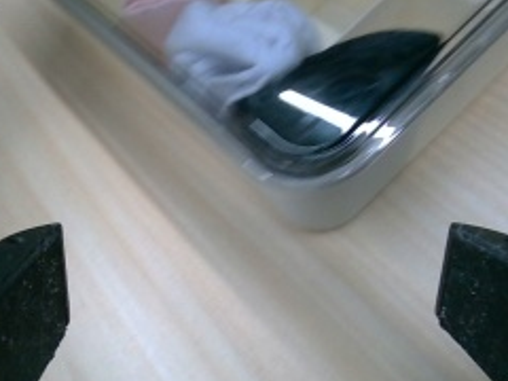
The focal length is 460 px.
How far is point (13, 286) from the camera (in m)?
0.072
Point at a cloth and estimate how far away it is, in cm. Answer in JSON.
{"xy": [238, 43], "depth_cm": 18.9}
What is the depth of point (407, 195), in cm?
23.4
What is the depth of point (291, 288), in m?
0.235
